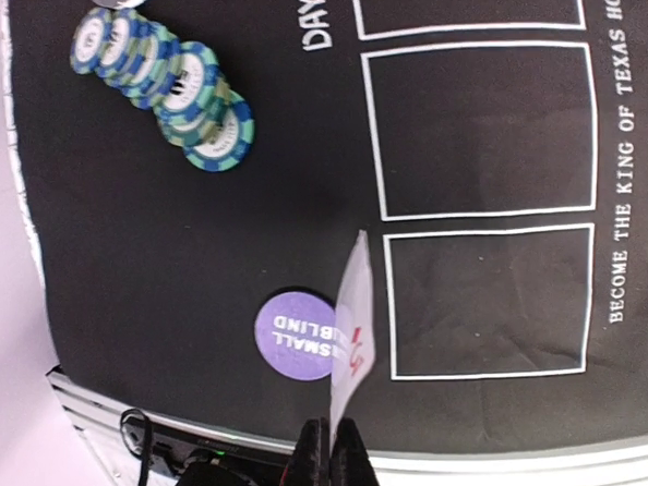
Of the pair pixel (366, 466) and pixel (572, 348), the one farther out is pixel (572, 348).
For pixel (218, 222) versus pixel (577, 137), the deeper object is pixel (218, 222).
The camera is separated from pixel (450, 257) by fifteen centimetres.
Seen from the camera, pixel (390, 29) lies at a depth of thirteen centimetres.
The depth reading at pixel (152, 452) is twenty-seven centimetres.
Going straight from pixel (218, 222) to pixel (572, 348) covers eighteen centimetres.
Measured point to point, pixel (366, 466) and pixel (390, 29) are fifteen centimetres apart.
